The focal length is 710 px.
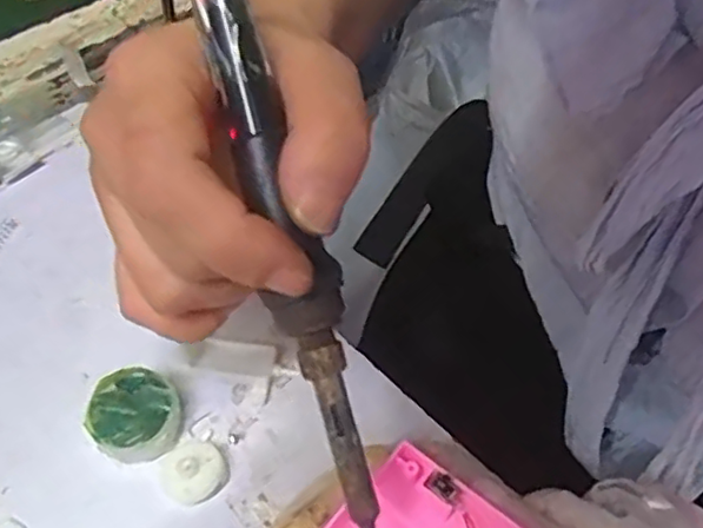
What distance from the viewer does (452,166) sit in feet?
1.358

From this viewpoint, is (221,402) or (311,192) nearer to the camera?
(311,192)

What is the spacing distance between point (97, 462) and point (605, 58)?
8.89 inches

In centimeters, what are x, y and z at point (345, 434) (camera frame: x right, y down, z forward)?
(-0.2, 4.6, 19.2)

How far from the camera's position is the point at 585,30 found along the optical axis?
0.683 ft

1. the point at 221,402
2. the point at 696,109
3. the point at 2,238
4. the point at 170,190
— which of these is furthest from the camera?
the point at 2,238

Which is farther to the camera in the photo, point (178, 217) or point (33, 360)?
point (33, 360)

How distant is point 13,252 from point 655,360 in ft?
0.918

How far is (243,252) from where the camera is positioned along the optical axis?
0.558 ft

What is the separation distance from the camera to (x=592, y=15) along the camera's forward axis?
0.206 m

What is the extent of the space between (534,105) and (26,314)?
23.0 centimetres

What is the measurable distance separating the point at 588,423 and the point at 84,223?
24.4cm

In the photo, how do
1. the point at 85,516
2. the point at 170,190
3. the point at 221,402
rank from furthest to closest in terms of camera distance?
the point at 221,402 → the point at 85,516 → the point at 170,190

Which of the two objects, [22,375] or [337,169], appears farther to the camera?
[22,375]

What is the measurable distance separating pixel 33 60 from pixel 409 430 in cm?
28.5

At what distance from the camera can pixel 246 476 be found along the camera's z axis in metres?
0.266

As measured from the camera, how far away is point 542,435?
0.380 m

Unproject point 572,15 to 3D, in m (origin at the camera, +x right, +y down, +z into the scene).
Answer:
(0.065, -0.072, 0.207)

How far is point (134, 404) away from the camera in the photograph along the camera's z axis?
0.864 feet

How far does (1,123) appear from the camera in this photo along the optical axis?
36.3 cm

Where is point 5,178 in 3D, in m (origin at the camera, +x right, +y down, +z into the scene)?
(-0.170, -0.042, 0.348)

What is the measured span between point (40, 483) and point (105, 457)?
0.024 meters

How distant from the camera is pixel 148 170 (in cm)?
16.7
